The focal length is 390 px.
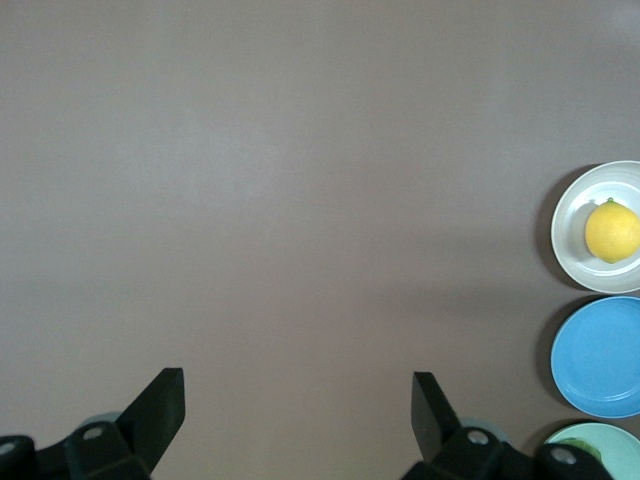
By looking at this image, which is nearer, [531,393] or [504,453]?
[504,453]

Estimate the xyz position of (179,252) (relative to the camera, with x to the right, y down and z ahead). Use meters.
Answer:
(-0.232, 0.013, 0.625)

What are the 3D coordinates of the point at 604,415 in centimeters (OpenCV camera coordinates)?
(44.4, 27.0, 60.7)

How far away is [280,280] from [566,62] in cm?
54.0

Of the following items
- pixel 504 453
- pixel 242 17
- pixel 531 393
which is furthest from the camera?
pixel 531 393

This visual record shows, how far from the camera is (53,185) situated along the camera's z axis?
62.0cm

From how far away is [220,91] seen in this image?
59.1 cm

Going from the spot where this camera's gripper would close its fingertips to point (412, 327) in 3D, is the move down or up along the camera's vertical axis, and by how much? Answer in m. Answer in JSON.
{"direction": "down", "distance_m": 0.072}

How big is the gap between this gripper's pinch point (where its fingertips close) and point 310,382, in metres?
0.51

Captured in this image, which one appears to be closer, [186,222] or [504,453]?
[504,453]

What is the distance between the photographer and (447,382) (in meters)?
0.63

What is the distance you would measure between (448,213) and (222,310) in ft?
1.29

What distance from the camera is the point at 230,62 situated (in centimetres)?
58.5

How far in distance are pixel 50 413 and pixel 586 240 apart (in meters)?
0.92

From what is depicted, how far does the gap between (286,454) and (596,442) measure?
19.96 inches

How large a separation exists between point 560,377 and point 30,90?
3.114 feet

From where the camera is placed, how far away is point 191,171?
608mm

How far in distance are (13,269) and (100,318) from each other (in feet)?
0.54

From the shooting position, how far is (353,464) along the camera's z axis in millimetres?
657

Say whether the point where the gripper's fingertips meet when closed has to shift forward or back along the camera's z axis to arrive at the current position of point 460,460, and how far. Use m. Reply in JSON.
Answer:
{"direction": "back", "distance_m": 0.069}

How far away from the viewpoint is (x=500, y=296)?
2.008ft

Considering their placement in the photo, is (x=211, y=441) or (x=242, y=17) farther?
(x=211, y=441)

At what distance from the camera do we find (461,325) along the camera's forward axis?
62.0cm

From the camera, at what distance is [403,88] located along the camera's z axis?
0.58 metres

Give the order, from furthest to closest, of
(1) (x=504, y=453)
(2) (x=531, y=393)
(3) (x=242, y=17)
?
1. (2) (x=531, y=393)
2. (3) (x=242, y=17)
3. (1) (x=504, y=453)

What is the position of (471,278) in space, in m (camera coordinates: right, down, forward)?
(0.234, 0.054, 0.611)

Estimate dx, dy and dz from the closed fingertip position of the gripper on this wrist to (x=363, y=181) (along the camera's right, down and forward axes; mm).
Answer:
(73, -159, 435)
